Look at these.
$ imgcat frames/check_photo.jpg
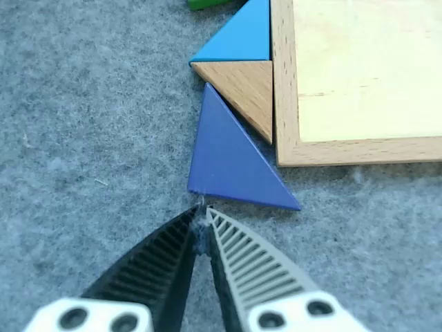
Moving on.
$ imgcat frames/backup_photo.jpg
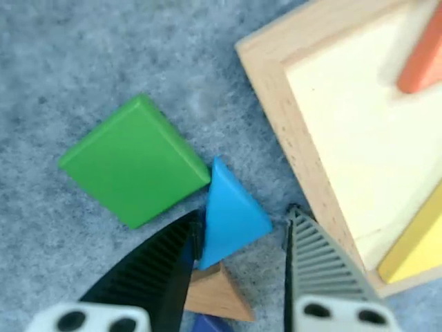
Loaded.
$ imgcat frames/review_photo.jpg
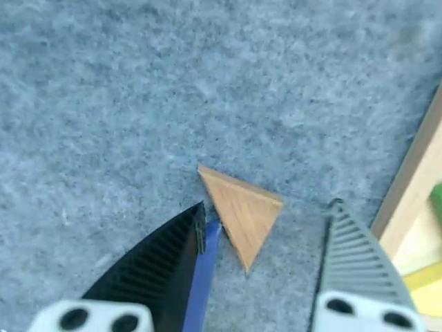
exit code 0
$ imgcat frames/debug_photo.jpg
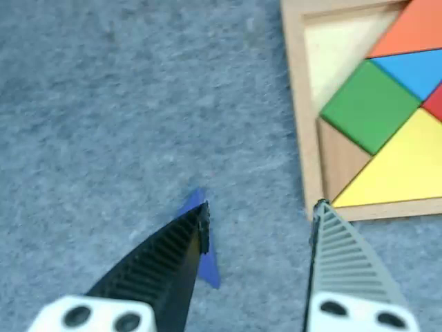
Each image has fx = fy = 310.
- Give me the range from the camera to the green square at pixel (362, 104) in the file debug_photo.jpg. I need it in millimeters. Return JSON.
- {"value_mm": 158}
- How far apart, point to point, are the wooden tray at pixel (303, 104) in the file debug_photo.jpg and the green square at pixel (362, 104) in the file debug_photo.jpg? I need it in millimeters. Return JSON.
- {"value_mm": 29}
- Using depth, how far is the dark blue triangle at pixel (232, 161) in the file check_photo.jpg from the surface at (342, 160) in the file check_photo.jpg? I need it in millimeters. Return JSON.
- {"value_mm": 42}
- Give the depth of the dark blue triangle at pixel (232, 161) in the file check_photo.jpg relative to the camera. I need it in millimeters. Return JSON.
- {"value_mm": 124}
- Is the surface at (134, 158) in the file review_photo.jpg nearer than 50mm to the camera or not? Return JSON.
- {"value": false}
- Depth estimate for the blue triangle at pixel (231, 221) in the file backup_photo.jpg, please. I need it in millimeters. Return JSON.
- {"value_mm": 109}
